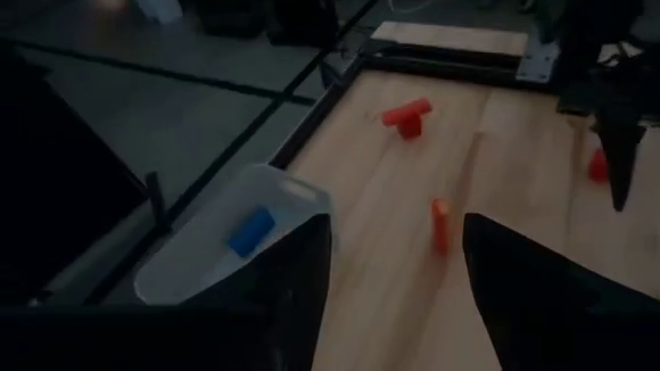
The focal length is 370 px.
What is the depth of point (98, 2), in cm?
377.9
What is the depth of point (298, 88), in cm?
224.3
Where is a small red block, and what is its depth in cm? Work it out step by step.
Location: (595, 171)
Edges: (598, 149), (598, 182)
Apparent size = 182 - 149 = 33 px
Actual size ≈ 4.3 cm
Depth = focal length · actual size / apparent size = 370 · 4.3 / 33 = 48.2 cm
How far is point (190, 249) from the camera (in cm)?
42.2
